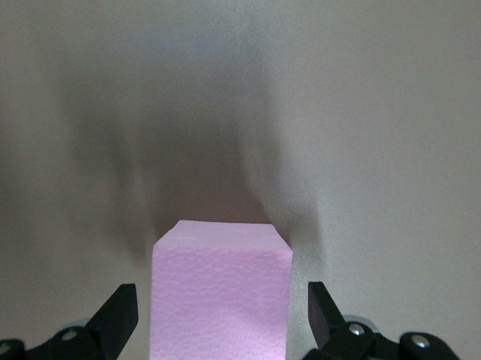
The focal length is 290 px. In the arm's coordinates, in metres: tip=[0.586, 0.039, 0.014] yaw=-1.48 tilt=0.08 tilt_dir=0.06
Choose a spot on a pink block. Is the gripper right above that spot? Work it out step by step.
Pink block: at (221, 274)
Spot straight below the gripper: (223, 286)
Error right in the picture ≈ 0.002 m
Error up in the picture ≈ 0.021 m
Picture right, in the arm's axes = (cos(yaw), sin(yaw)) = (cos(-1.48), sin(-1.48)) = (0.091, -0.996)
Picture up, in the arm's axes = (-sin(yaw), cos(yaw)) = (0.996, 0.091)
Move = error right × picture right + error up × picture up = 0.002 × (0.091, -0.996) + 0.021 × (0.996, 0.091) = (0.021, 0.000) m
New position = tip + move = (0.586, 0.039) + (0.021, 0.000) = (0.607, 0.039) m
Length of the move = √(0.021² + 0.000²) = 0.021 m
Lined up (within 0.02 m)? 0.021 ≥ 0.02, so no
